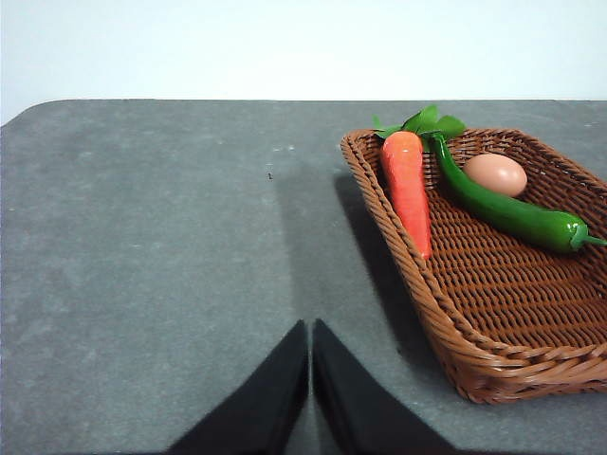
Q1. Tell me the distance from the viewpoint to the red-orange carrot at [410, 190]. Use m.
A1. Roughly 0.360m from the viewpoint.

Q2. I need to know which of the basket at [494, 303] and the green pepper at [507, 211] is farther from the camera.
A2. The green pepper lies farther out.

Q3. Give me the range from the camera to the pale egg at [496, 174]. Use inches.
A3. Approximately 15.8in.

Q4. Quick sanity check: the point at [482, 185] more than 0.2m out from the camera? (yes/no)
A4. yes

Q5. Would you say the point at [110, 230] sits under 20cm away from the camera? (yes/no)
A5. no

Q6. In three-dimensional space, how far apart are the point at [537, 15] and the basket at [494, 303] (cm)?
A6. About 61.8cm apart.

